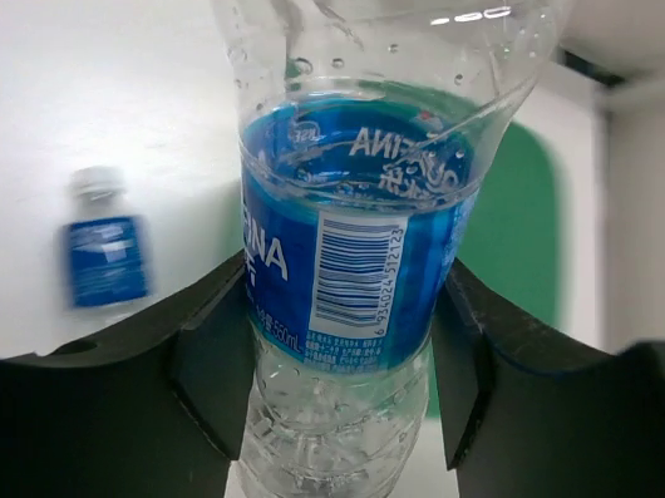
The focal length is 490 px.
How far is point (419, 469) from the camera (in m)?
0.59
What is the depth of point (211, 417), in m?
0.09
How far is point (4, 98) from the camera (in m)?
0.42
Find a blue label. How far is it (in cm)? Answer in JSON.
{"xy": [104, 254], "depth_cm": 39.8}
